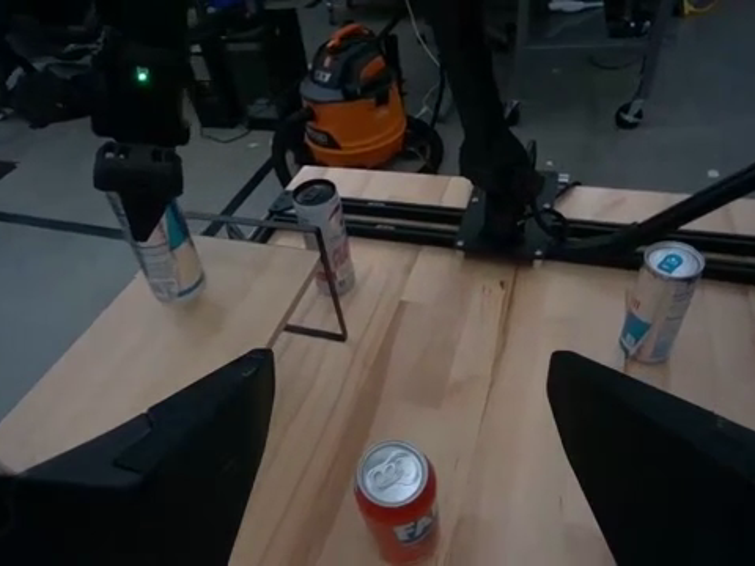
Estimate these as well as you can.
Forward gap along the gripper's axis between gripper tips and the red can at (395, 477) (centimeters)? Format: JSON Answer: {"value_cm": 21.5}
